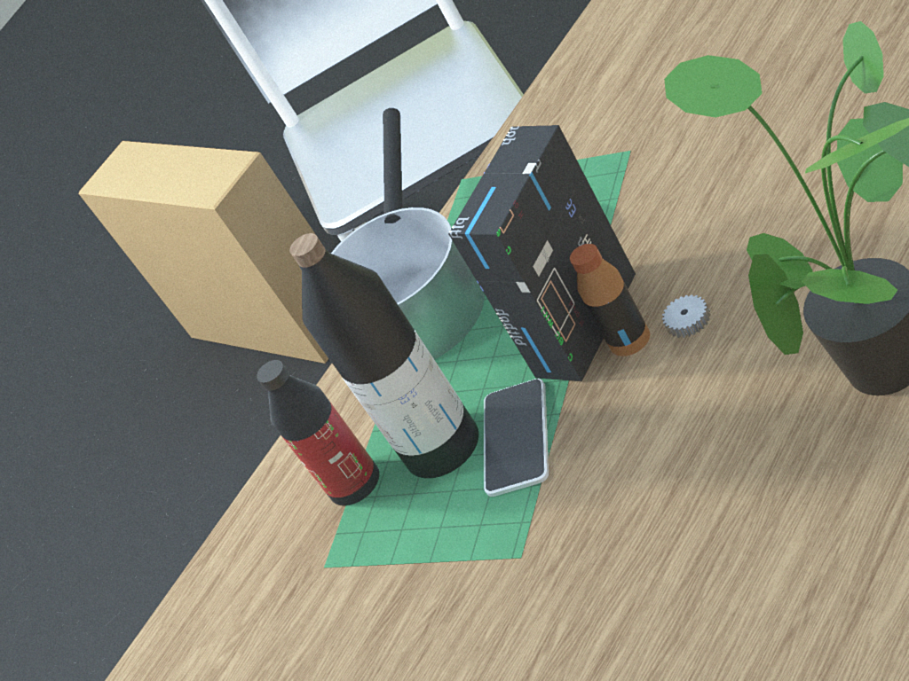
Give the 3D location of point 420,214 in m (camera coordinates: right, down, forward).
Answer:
(-0.040, -0.147, 1.965)

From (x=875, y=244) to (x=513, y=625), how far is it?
0.544 m

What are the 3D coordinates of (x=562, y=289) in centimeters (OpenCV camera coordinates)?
(11.1, -5.3, 174.8)

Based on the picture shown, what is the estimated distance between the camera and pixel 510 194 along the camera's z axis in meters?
1.681

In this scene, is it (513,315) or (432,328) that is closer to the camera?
(513,315)

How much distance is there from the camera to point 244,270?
3.423 metres

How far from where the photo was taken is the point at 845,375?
160.7 centimetres

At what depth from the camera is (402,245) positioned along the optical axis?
6.594ft

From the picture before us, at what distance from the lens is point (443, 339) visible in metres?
1.904

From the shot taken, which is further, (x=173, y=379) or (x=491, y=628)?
(x=173, y=379)

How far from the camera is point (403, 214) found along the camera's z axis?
197.6 cm

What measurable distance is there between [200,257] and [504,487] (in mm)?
1883

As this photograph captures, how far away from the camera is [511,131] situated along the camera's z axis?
5.754 feet

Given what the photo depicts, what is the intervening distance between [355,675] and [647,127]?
30.53 inches

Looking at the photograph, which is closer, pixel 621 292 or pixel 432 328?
pixel 621 292

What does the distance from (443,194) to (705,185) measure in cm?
191.4

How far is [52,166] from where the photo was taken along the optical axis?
4694 millimetres
